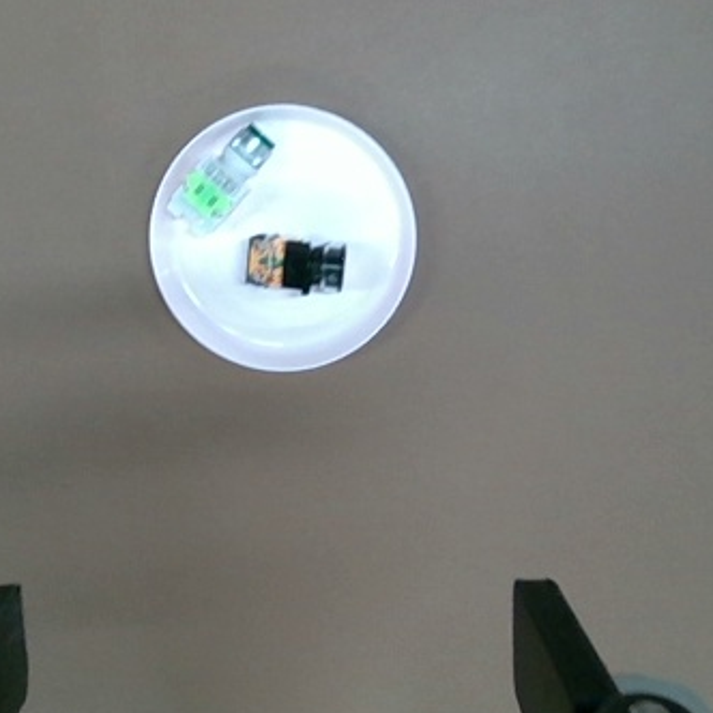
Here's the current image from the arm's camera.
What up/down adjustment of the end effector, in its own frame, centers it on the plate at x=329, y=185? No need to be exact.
up 3in

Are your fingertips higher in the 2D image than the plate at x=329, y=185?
no

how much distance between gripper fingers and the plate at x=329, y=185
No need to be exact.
roughly 17in

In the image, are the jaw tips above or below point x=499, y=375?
below

